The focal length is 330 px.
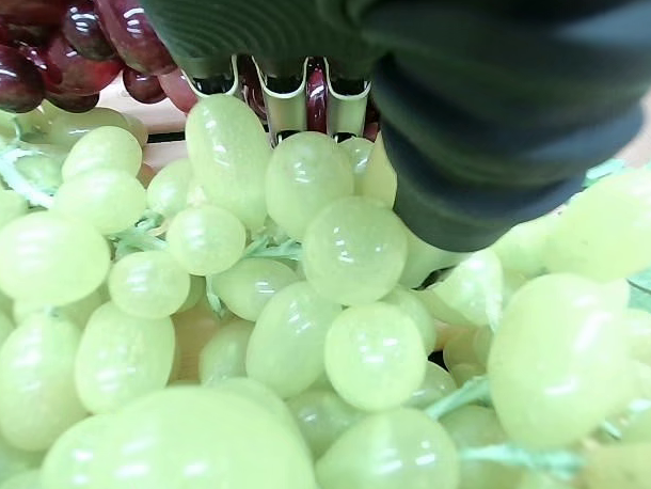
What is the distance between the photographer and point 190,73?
0.10 metres

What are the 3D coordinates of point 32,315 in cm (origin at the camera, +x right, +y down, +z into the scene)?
(-8.1, 2.0, 9.6)

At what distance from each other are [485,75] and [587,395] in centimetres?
6.4

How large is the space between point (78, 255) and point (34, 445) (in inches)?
2.11

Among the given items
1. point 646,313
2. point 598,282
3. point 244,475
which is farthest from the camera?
point 646,313

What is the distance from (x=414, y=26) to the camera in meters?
0.05

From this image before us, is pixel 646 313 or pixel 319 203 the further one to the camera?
pixel 646 313

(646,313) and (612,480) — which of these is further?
(646,313)

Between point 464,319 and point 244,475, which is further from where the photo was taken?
point 464,319

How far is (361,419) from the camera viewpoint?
0.09 meters

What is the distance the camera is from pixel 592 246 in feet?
0.27

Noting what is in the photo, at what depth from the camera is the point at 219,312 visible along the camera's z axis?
0.334ft

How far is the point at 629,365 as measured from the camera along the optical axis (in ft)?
0.22

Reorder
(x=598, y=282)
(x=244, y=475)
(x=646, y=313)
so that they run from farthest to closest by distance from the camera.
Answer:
1. (x=646, y=313)
2. (x=598, y=282)
3. (x=244, y=475)

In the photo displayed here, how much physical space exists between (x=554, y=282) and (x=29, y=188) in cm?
15.8

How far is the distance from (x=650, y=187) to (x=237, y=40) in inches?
4.03

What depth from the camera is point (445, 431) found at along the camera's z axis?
0.266 feet

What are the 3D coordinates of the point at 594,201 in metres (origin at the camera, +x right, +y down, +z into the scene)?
(0.068, -0.011, 0.083)

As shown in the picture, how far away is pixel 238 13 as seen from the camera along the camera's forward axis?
70mm

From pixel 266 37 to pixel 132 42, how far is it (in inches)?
2.47

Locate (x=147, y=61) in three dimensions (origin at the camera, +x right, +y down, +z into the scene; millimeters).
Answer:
(-58, -59, 115)

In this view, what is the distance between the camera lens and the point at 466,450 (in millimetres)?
79

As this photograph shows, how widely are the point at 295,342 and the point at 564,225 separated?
77 mm
